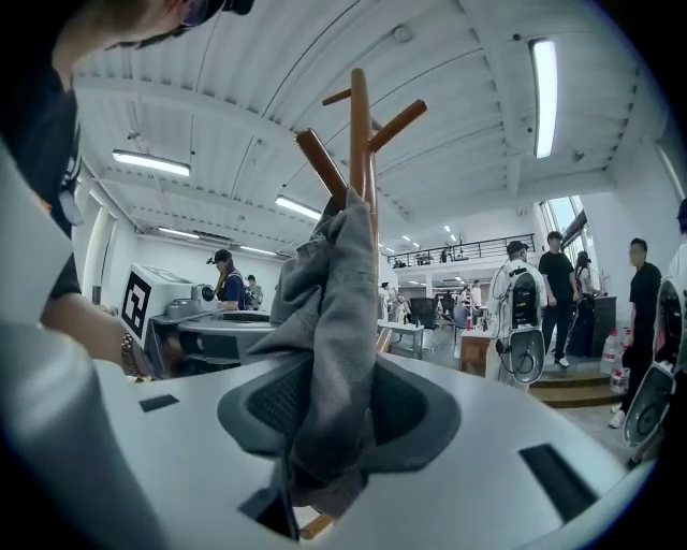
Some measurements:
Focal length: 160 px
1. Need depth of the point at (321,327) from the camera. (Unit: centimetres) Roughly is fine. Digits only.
9
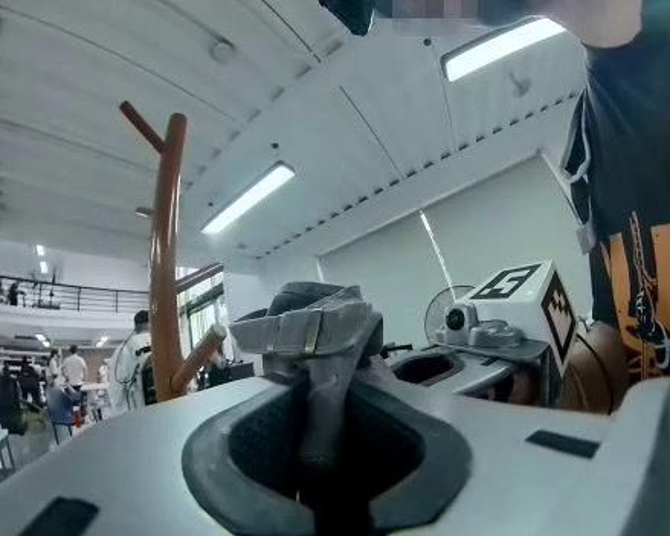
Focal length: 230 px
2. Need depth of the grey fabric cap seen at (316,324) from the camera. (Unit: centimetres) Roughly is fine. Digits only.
10
